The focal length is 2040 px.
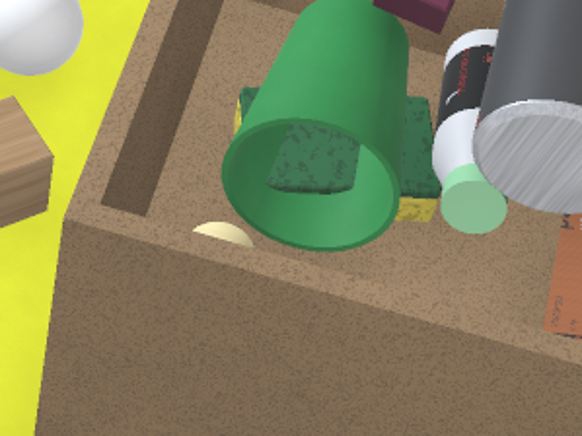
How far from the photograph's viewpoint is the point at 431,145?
96.4 cm

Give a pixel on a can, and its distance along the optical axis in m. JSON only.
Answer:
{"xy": [573, 74], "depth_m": 0.860}

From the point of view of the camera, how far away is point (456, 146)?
36.47 inches

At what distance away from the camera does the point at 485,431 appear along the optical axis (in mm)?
767

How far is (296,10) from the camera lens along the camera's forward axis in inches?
40.70

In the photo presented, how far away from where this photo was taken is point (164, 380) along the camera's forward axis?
0.788 m

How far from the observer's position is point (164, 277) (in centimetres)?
73.8

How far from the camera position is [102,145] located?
0.748 m

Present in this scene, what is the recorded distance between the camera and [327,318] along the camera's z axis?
735 mm
